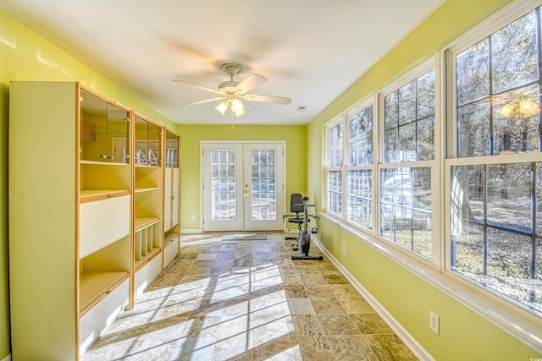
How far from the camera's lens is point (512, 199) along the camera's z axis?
1293mm

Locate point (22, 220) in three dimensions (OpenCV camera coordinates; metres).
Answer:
(-1.63, 0.26, 1.68)

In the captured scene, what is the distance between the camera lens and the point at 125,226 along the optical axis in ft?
7.75

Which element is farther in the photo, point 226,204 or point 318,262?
point 226,204

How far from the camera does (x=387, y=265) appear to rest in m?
2.28

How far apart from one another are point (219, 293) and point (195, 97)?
2.60 meters

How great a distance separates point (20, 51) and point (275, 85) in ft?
7.45

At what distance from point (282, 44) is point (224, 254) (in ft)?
10.4

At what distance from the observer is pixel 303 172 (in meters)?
5.80

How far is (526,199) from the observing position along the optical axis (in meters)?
1.23

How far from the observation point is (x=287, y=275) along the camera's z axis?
329cm

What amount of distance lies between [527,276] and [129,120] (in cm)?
303

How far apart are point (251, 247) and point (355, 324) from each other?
8.43ft

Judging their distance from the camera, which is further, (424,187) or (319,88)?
(319,88)

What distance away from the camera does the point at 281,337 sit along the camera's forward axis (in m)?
2.04

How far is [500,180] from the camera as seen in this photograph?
1.36m

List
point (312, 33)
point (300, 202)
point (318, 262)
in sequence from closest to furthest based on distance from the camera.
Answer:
point (312, 33) → point (318, 262) → point (300, 202)

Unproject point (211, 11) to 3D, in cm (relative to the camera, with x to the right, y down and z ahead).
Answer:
(-40, -112, 170)

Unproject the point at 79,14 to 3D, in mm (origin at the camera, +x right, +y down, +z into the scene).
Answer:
(-1301, -1126, 1741)

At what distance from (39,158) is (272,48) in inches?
74.7

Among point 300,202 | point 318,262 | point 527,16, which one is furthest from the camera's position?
point 300,202

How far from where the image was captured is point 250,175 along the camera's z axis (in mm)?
5676

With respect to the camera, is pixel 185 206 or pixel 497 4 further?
pixel 185 206
